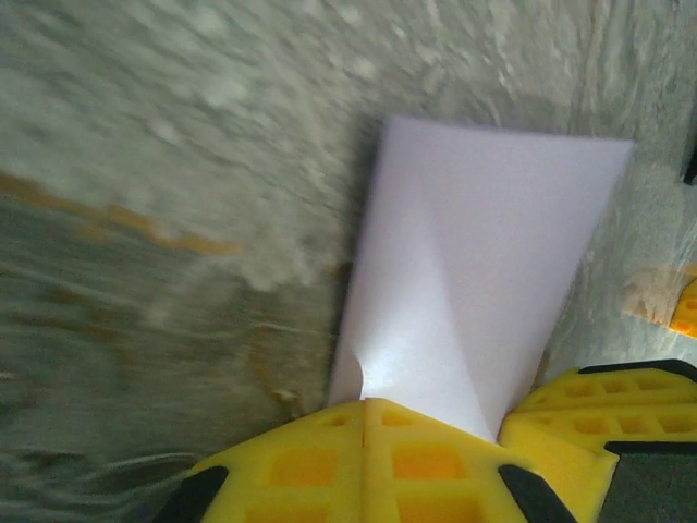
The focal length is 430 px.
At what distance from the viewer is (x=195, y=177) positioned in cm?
5.4

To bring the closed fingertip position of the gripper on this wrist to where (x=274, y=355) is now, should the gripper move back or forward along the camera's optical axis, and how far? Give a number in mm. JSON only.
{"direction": "back", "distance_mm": 21}

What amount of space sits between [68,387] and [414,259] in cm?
6.1

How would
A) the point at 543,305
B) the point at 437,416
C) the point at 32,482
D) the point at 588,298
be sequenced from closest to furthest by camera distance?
the point at 32,482 < the point at 437,416 < the point at 543,305 < the point at 588,298

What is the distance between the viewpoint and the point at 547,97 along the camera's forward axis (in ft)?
0.327

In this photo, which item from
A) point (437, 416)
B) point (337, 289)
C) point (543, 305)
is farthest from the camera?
point (543, 305)

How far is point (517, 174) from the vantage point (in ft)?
0.327

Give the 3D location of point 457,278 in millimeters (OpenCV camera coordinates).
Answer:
(24, 4, 100)

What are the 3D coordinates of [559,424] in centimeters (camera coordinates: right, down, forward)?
(6.6, 5.2, 13.7)

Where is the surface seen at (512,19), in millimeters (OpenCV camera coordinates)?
(31, -47, 82)

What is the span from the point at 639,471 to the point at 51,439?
0.449 ft

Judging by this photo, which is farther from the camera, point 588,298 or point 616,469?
point 588,298

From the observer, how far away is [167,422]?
0.206 ft

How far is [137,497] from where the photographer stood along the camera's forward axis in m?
0.064

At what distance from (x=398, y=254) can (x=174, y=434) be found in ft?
0.159

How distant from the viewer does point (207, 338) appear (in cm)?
6.2

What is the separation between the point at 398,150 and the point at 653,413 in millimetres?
121

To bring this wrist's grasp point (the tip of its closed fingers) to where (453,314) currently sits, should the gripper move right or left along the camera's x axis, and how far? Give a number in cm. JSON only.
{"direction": "right", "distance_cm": 2.3}

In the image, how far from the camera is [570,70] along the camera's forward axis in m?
0.103

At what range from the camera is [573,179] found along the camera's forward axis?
0.120m

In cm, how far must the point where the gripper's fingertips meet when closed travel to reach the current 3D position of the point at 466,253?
4.5

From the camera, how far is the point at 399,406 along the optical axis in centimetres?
8.4

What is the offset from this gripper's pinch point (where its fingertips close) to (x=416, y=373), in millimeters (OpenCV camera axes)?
(14, -8, 10)

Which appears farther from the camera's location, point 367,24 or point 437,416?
point 437,416

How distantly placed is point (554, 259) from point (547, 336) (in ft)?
0.109

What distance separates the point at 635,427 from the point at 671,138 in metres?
0.115
